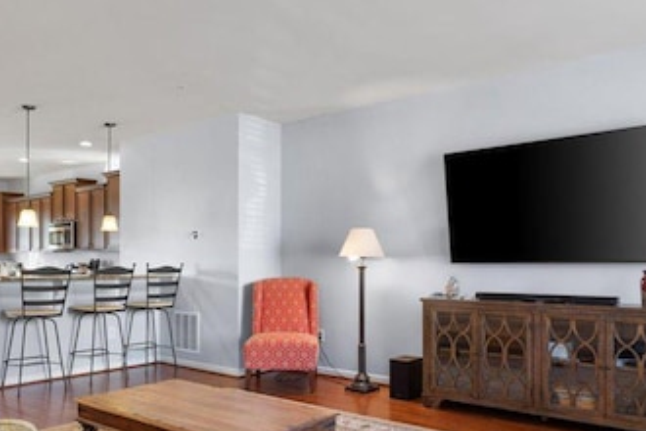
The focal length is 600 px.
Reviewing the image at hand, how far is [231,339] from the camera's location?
5.96 m

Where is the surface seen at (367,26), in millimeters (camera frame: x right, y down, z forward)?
(262, -1180, 3866)

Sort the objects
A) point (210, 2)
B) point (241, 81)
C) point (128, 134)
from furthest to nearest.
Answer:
point (128, 134)
point (241, 81)
point (210, 2)

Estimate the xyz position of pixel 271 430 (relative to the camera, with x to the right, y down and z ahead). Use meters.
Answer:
(-0.24, 0.96, 2.59)

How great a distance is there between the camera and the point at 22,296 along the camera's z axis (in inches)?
200

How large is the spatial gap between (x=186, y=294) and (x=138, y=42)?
3.10 metres

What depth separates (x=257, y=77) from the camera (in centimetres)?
484

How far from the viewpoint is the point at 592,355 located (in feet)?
13.5

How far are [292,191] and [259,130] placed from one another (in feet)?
2.36

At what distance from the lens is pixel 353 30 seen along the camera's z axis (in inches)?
155

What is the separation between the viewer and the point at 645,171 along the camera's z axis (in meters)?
4.24

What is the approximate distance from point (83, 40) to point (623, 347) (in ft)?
13.4

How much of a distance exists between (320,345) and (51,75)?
11.3ft

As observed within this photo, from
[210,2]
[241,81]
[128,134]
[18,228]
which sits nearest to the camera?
[210,2]

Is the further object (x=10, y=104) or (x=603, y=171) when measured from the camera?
(x=10, y=104)

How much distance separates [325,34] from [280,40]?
31 cm

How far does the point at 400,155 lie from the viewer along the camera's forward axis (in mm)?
5524

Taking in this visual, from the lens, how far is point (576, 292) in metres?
4.56

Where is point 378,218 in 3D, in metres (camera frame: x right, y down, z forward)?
(0.50, 0.04, 5.63)

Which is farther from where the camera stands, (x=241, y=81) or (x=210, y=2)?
(x=241, y=81)

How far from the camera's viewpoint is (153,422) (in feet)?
8.75

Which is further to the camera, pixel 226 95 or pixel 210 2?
pixel 226 95

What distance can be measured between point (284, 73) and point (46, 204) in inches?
241
